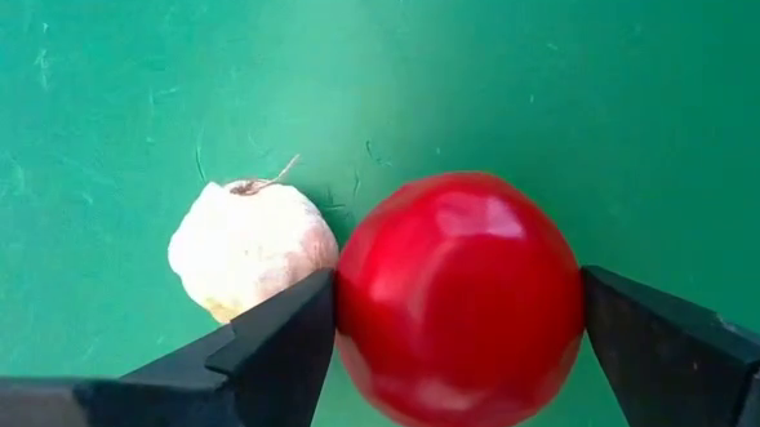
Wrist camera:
Before approaching the white garlic-like bulb @ (x=248, y=245), how far must I move horizontally and vertically to be lined up? Roughly is fine. Answer in a sentence.
Move the gripper 5 cm to the left and 1 cm up.

Say how far the tool tip is from the glossy round red fruit @ (x=454, y=299). Roughly is fine. Tell me briefly.
approx 2 cm

